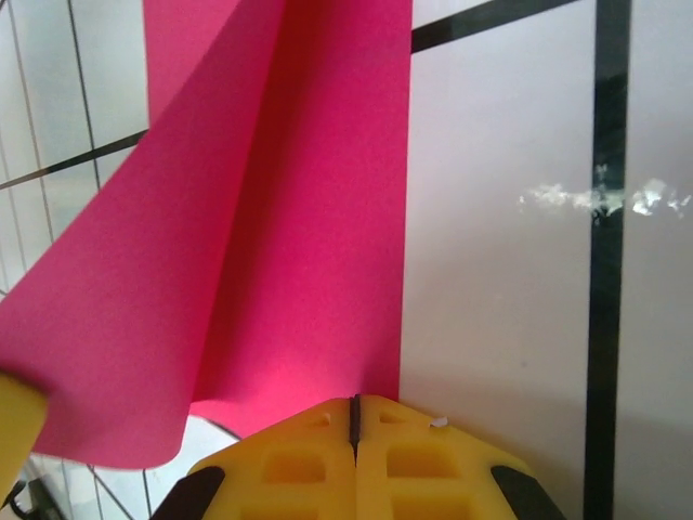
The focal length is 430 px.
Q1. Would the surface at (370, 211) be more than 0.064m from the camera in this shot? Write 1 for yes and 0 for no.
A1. 1

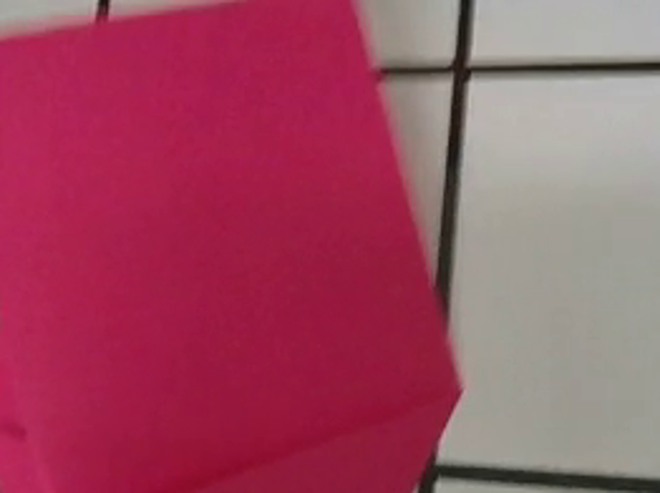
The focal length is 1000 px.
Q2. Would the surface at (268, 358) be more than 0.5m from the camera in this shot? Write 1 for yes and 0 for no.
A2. 0

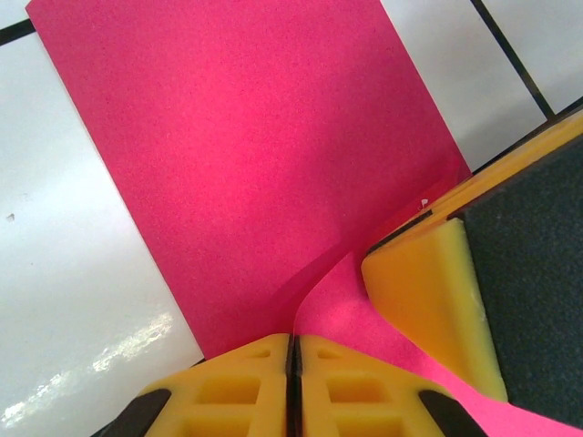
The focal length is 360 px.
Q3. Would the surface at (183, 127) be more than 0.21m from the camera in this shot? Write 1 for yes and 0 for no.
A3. 0

